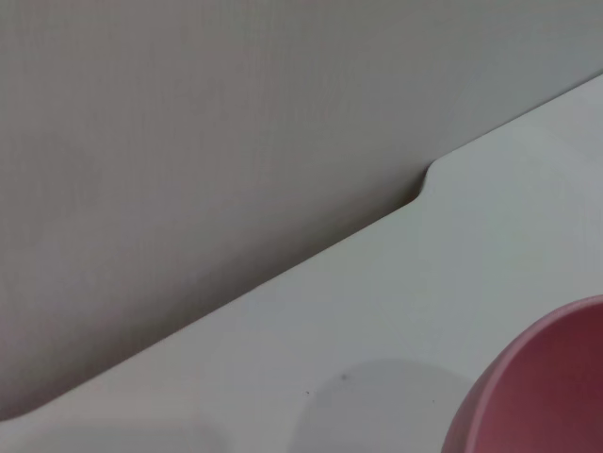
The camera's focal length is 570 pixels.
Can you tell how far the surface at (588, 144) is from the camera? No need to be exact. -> 51 centimetres
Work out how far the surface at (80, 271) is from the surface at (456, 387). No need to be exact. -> 21 centimetres
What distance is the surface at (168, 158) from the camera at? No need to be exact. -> 27 centimetres
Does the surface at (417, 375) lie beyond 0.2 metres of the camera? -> Yep
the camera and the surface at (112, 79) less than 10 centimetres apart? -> Nope
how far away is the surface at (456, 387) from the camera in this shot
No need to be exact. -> 33 centimetres
